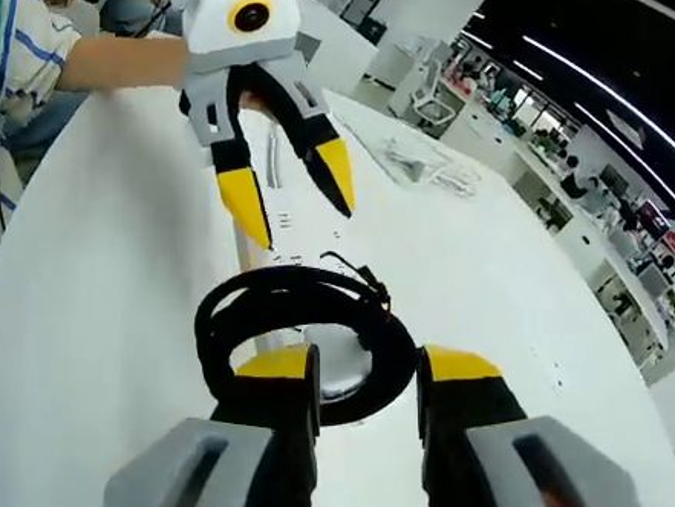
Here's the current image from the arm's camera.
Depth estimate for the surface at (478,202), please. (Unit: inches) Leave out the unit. 26.1
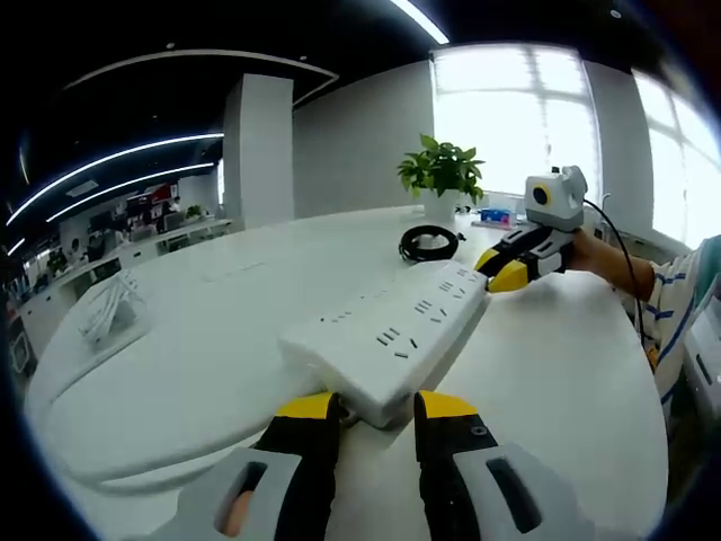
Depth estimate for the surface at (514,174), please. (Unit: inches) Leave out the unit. 70.2
